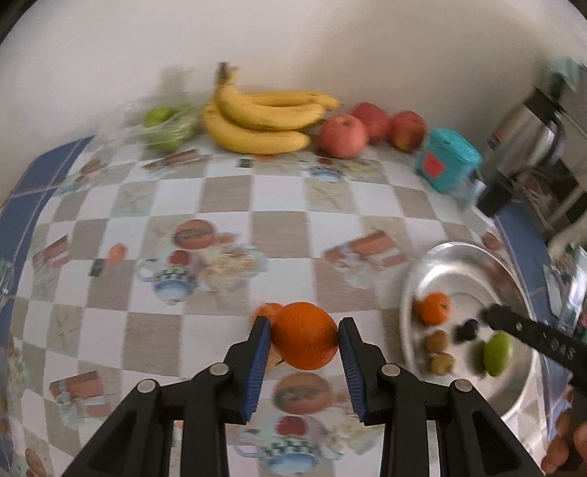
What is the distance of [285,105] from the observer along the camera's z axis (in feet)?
1.127

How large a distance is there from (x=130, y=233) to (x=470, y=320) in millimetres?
413

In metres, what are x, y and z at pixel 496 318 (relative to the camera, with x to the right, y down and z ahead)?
(0.172, 0.064, 0.148)

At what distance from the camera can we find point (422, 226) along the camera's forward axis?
30.5 cm

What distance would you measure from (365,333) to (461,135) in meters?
0.533

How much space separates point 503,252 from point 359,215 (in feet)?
0.893

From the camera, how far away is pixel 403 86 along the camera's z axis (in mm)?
380

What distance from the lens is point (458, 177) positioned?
326mm

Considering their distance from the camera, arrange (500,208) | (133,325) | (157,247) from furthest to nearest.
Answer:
1. (500,208)
2. (157,247)
3. (133,325)

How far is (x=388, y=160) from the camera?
0.381 meters

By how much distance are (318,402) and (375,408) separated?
154 mm

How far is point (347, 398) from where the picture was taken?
0.184m

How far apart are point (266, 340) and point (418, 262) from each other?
19.6cm

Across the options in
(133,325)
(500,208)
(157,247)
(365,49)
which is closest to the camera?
(133,325)

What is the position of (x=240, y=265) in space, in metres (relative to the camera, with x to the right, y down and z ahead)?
(-0.055, 0.027, 0.249)

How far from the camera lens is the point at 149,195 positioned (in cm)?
28.7

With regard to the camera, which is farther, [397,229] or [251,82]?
[251,82]

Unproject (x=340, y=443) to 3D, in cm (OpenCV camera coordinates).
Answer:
(4.0, 17.8, 15.8)

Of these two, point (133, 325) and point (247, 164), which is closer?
point (133, 325)

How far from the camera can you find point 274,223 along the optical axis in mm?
279

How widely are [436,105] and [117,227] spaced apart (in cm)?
60.5

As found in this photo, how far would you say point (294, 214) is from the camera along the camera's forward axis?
0.946 feet
